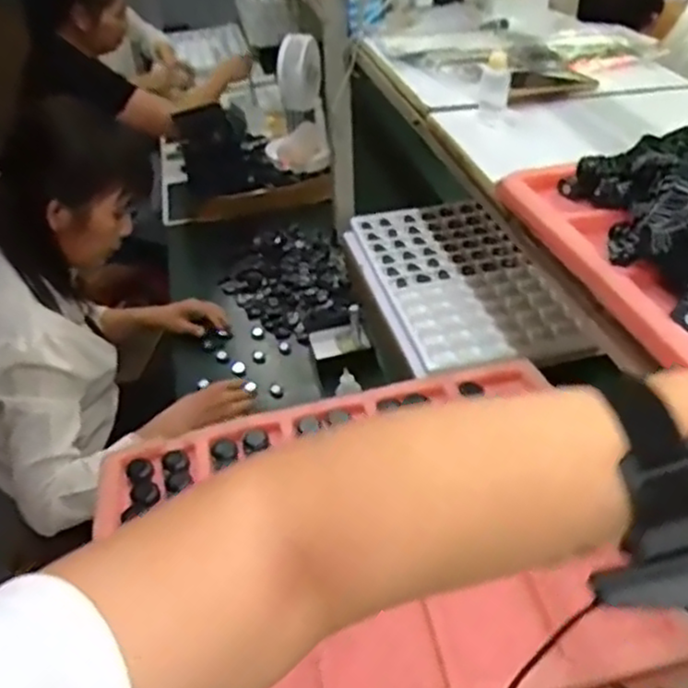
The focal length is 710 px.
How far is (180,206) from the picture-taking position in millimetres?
1761

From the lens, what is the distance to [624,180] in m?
0.645

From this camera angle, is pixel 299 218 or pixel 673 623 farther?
pixel 299 218

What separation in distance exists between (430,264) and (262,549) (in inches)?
42.40

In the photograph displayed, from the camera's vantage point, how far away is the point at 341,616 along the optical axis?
28.6cm

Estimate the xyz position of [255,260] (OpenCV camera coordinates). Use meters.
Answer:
(-0.181, -0.172, 1.471)

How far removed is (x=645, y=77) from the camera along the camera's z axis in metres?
1.015

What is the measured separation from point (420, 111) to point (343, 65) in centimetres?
34.3

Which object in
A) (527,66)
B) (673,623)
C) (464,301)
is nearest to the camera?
(673,623)

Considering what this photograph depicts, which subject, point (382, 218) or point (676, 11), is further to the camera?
point (676, 11)

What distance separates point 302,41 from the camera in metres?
1.483

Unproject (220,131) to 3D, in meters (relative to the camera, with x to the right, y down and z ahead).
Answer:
(-0.279, -0.482, 1.621)

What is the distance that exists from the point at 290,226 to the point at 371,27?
0.510 meters

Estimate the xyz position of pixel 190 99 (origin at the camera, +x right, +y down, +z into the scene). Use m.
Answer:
(-0.465, -0.742, 2.168)

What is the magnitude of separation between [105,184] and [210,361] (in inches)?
15.51

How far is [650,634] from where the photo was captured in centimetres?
57.5

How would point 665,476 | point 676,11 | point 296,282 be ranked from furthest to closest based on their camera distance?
point 676,11, point 296,282, point 665,476

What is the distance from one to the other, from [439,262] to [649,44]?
0.481 m

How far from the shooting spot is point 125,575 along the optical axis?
251 millimetres

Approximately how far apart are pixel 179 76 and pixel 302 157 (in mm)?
778

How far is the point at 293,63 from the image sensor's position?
58.23 inches

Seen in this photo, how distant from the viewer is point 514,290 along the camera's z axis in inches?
48.15
